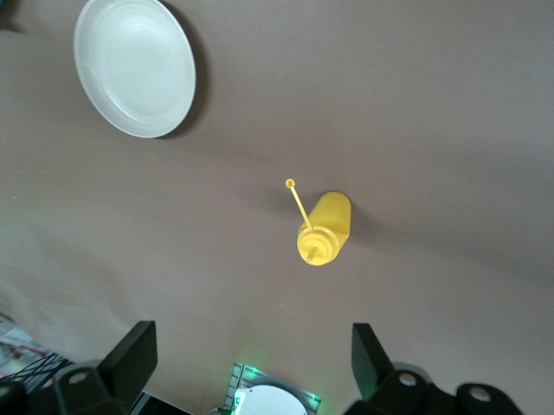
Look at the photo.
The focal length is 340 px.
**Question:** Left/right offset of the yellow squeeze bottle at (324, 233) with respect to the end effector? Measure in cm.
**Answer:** 6.4 cm right.

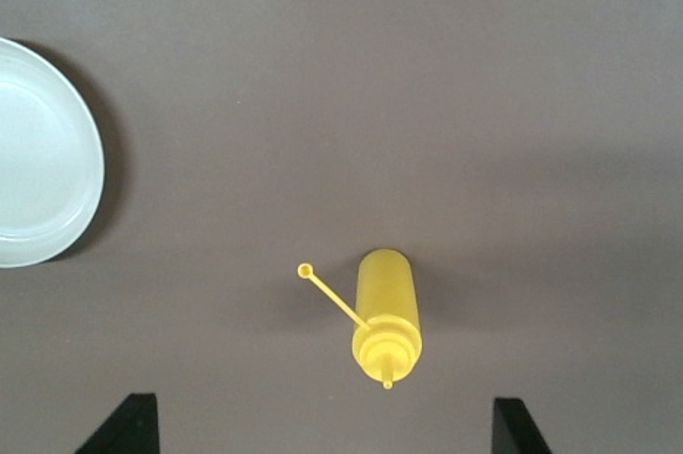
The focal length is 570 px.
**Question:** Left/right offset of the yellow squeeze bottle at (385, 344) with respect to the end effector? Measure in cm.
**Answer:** 2.4 cm right.

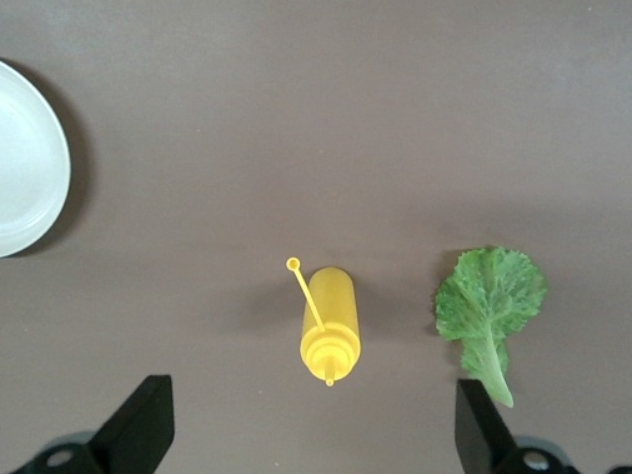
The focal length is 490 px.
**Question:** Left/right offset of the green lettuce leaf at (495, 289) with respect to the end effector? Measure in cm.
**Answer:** 16.5 cm right.

